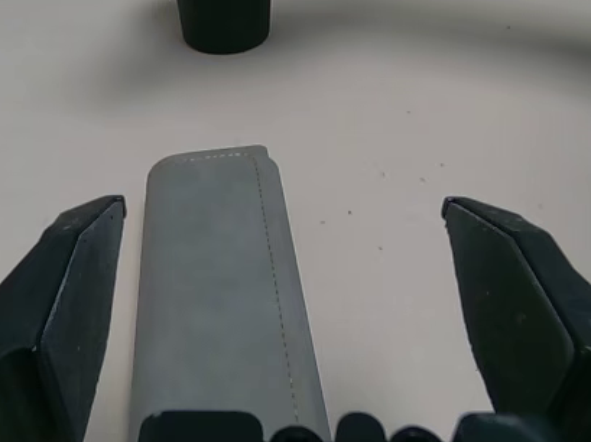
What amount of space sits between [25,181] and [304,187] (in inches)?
5.50

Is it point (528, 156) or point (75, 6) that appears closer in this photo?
point (528, 156)

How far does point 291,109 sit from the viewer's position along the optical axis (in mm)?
323

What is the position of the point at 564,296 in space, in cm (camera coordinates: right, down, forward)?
(4.0, 1.1, 8.9)

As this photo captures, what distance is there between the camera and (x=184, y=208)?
22.3cm

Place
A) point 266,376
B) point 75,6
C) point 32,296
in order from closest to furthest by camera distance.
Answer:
point 32,296 → point 266,376 → point 75,6

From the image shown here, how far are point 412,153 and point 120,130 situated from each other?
0.157m

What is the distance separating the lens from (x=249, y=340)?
182mm

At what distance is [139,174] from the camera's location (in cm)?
28.0

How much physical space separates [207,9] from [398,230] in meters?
0.191

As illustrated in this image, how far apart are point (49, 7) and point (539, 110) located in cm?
36.1

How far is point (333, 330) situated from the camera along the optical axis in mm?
216

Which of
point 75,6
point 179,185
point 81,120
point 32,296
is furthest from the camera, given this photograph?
point 75,6

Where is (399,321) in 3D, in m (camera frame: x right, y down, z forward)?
(0.038, 0.037, 0.219)

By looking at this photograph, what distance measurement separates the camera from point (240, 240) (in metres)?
0.212

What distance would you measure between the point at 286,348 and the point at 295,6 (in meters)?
0.315

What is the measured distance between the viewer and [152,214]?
223 mm

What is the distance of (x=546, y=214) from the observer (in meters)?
0.261

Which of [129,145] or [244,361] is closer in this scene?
[244,361]

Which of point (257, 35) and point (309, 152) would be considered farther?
point (257, 35)

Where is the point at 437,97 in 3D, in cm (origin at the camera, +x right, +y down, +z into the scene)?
(8.1, -7.2, 33.2)

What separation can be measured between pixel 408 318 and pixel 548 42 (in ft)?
0.836

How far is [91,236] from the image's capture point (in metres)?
0.106
